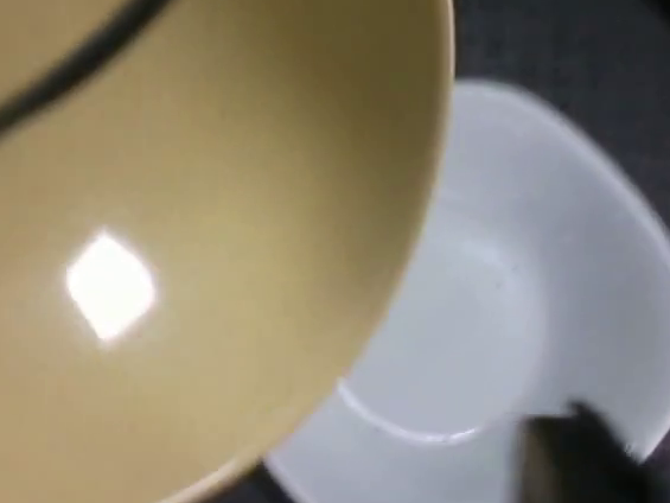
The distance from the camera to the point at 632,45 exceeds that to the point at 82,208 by 95 mm.
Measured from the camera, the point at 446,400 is 327 mm away.
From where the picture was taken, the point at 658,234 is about 304 mm away.
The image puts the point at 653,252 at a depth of 304 mm.
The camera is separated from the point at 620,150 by 339 mm.
